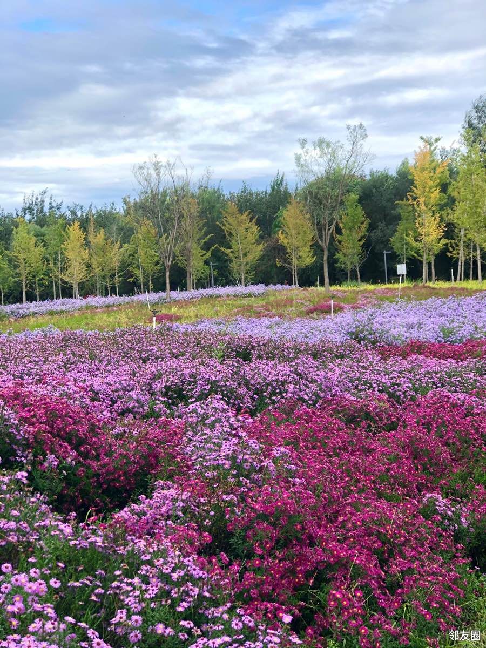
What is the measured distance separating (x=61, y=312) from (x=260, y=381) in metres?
24.1

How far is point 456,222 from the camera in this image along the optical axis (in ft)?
111

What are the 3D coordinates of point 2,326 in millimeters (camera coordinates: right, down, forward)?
(-9081, 92, 20172)

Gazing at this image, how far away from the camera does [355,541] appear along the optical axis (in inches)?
136

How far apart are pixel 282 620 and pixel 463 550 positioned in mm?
1759

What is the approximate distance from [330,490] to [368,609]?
958mm

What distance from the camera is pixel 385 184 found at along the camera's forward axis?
48.2 metres

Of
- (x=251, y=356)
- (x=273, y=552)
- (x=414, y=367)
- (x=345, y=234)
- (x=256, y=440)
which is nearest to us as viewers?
(x=273, y=552)

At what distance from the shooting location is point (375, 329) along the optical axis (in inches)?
461

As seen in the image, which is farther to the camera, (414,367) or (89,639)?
(414,367)

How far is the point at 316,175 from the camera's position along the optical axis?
30766 millimetres

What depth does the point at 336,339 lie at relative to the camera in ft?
35.4

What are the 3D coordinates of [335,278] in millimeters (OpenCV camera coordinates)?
(8674, -4299, 50344)

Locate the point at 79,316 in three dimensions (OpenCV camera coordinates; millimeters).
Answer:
(-6888, -307, 22531)

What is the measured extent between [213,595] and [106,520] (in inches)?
61.0

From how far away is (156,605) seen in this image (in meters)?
2.40

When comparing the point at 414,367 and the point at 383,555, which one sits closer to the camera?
the point at 383,555

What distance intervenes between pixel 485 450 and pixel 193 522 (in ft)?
10.4

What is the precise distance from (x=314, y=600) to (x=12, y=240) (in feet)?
199

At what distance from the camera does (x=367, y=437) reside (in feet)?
18.3

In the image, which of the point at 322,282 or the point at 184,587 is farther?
the point at 322,282

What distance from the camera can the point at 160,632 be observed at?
7.23 ft

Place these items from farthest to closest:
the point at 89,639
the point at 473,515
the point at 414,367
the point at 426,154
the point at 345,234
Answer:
1. the point at 345,234
2. the point at 426,154
3. the point at 414,367
4. the point at 473,515
5. the point at 89,639
